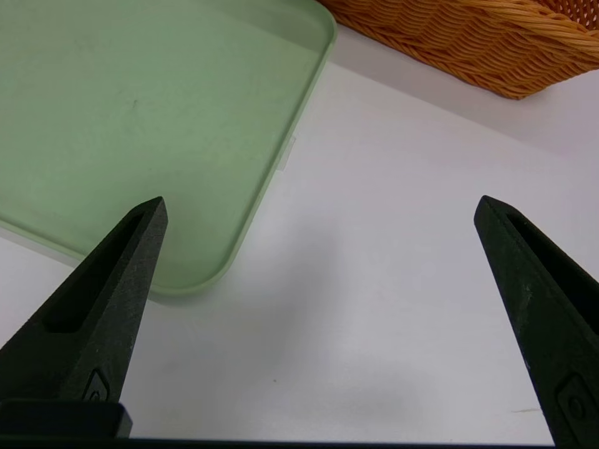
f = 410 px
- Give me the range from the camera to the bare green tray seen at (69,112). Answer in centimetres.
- 26 cm
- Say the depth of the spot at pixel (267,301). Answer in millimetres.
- 239 mm
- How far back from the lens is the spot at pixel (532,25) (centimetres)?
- 26 cm
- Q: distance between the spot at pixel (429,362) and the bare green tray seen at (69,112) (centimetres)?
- 28 cm
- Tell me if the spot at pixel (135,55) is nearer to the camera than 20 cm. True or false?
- false
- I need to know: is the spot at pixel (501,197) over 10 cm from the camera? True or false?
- true
